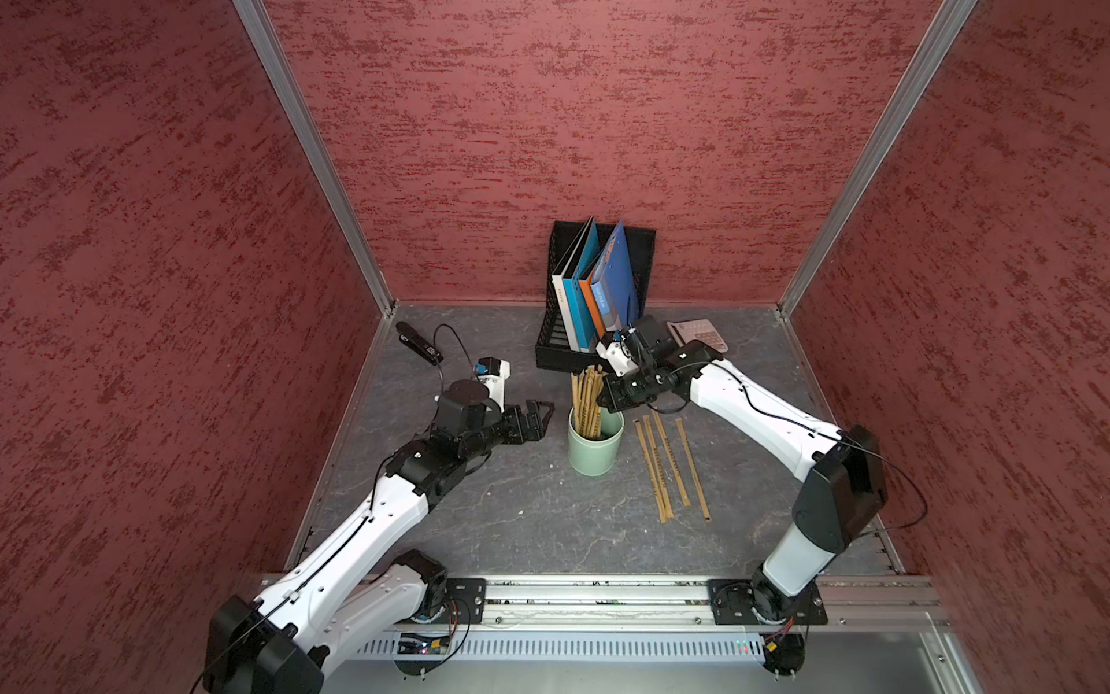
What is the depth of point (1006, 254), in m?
0.646
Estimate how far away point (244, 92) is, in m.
0.723
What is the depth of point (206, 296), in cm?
64.9
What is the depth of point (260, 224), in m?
0.762
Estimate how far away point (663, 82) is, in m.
0.799
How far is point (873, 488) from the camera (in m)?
0.475
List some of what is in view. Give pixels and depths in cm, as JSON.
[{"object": "teal book", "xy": [578, 316], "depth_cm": 92.4}, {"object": "black stapler", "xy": [409, 337], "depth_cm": 110.9}]
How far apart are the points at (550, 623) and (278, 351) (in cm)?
71.7
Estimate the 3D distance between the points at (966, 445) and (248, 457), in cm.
123.6
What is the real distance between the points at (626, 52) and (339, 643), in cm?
99.0
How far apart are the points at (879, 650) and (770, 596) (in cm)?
27.0
